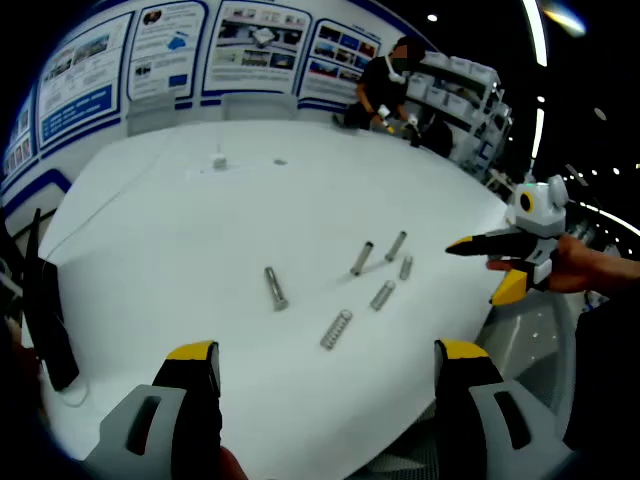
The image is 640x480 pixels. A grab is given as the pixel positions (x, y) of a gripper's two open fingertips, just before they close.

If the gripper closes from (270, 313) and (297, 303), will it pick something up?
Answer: No

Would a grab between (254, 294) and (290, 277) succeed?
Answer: Yes

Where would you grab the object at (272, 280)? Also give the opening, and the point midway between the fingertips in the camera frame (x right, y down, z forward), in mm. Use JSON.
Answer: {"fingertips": [[260, 292], [286, 284]], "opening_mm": 35, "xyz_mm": [-62, 55, 255]}

